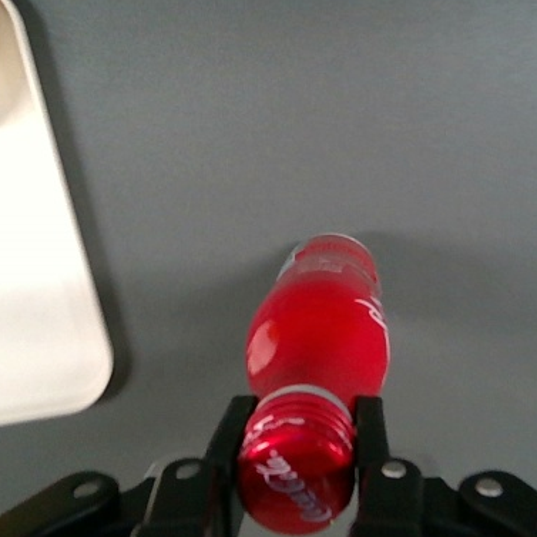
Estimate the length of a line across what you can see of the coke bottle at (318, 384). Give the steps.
Actual size ~ 4.2 cm
Edges: (248, 381), (380, 387)
Size in the image = sqrt((380 - 248)**2 + (387 - 381)**2) = 132 px
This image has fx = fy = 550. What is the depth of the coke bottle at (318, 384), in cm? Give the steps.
Distance from the camera = focal length * actual size / size in the image = 550 * 4.2 / 132 = 17.5 cm
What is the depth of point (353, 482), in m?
0.124
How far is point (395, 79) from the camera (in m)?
0.319
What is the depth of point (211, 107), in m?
0.323
